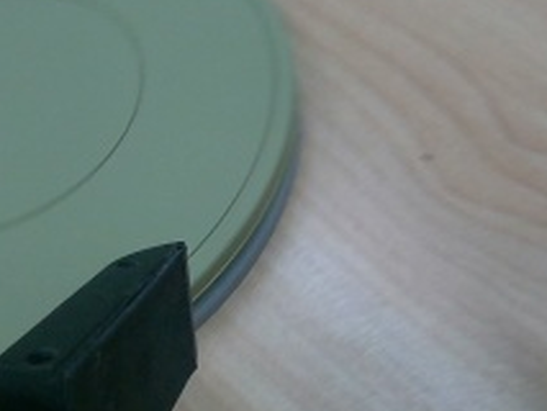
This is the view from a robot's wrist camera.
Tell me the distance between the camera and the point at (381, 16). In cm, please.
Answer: Its depth is about 18.0 cm.
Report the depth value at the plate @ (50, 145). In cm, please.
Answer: About 15.7 cm.
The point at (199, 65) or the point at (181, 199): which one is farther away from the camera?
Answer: Farther: the point at (199, 65)
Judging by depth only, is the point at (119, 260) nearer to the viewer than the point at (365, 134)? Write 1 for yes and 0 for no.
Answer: 1
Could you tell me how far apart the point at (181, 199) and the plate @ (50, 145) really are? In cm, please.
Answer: Just about 3.9 cm.
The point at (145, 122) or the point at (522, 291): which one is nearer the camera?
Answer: It looks like the point at (522, 291) is nearer.
